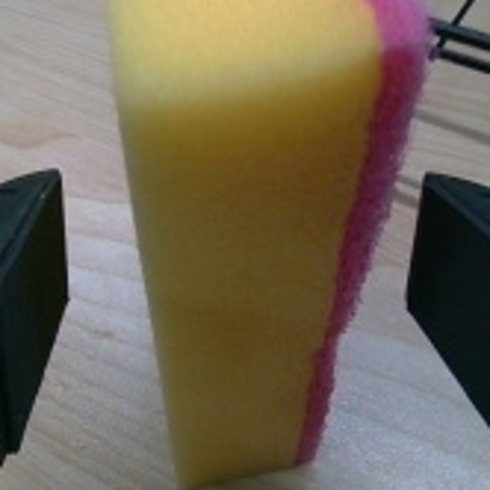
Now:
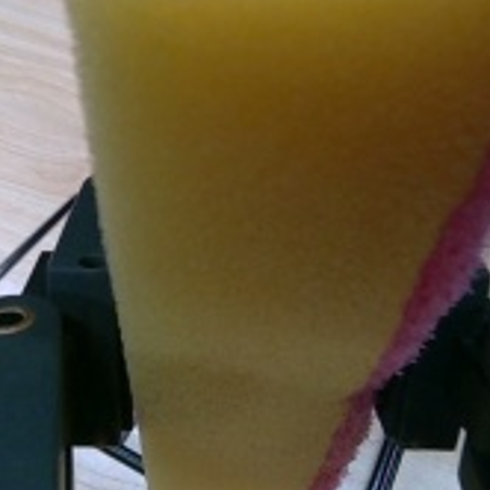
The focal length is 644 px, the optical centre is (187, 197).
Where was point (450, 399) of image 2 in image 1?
on the gripper
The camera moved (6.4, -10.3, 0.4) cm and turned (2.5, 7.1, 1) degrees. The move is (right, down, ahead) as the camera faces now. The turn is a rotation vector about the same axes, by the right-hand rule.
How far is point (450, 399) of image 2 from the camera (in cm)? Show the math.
Same point in image 1: it moves with the camera, so can't triangulate
Estimated depth: about 7.6 cm
